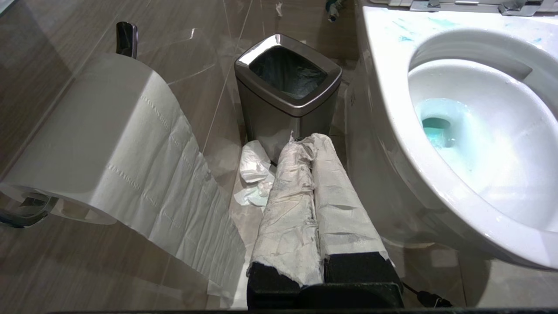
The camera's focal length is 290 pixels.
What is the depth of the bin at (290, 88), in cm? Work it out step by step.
True span ≈ 27.3 cm
Edges: (243, 116), (335, 63)
Span in pixels = √((335 - 243)² + (116 - 63)²) = 106 px
Depth = focal length × true span / span in pixels = 290 × 27.3 / 106 = 74.7 cm
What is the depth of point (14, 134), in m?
0.192
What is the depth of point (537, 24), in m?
0.535
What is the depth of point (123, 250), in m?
0.331
